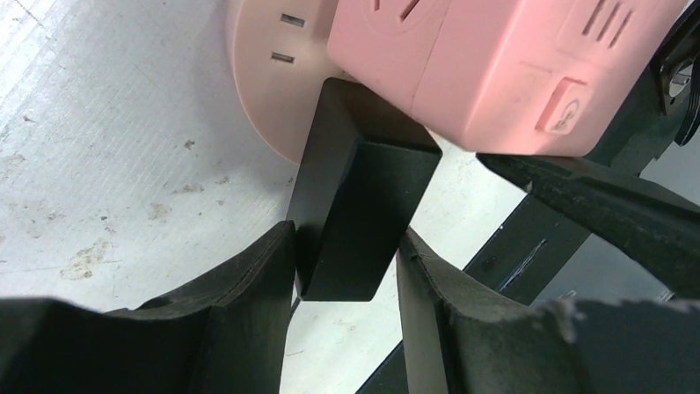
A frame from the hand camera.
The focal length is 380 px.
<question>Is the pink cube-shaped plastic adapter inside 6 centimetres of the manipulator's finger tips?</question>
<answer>no</answer>
